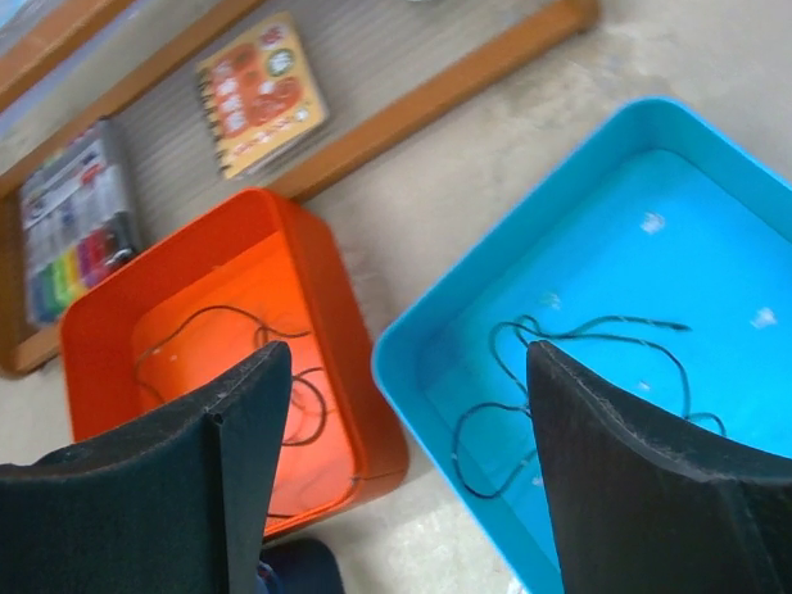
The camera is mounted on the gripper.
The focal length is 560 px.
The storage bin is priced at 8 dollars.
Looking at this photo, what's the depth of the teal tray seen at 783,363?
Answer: 0.247 m
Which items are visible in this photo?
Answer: An orange bin and a blue bin with dark cords inside, a spiral notebook, a clear case of coloured items, and a wood-edged shelf or tray are visible.
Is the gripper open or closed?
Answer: The gripper is open.
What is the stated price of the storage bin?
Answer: 8 dollars
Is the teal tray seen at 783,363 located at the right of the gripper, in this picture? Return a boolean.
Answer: true
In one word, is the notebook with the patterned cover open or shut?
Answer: Shut
